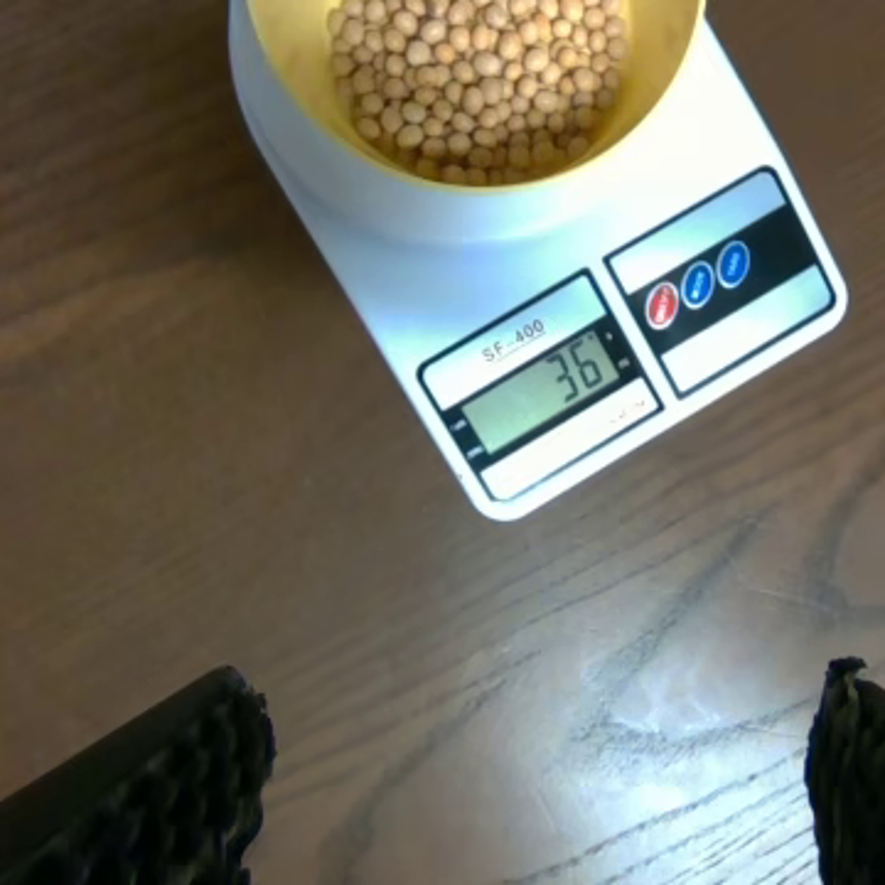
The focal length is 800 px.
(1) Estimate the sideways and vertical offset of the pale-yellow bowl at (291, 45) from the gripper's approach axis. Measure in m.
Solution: To line the gripper up with the pale-yellow bowl at (291, 45) in its own frame, it should move 0.067 m left and 0.074 m up.
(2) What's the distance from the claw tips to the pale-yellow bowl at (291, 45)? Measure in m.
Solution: The gap from the gripper tips to the pale-yellow bowl is around 0.192 m.
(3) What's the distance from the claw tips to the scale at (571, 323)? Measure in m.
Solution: The gap from the gripper tips to the scale is around 0.189 m.
